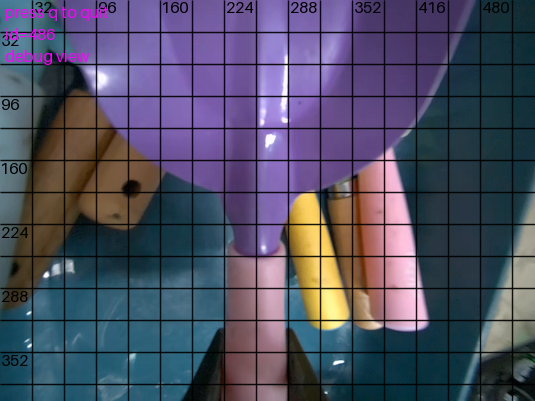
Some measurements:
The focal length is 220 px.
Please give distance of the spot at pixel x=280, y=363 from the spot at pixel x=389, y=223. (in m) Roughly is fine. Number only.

0.08

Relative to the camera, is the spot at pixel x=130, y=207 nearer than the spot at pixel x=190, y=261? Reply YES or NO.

YES.

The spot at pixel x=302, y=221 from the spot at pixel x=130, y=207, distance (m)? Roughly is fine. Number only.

0.08

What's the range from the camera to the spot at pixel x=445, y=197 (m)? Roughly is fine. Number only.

0.14

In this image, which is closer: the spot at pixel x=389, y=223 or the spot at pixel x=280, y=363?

spot at pixel x=280, y=363

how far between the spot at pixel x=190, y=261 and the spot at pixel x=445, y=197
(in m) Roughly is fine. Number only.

0.16

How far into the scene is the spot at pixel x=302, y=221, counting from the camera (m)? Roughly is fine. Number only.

0.12

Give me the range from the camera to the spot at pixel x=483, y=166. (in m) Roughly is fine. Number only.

0.13

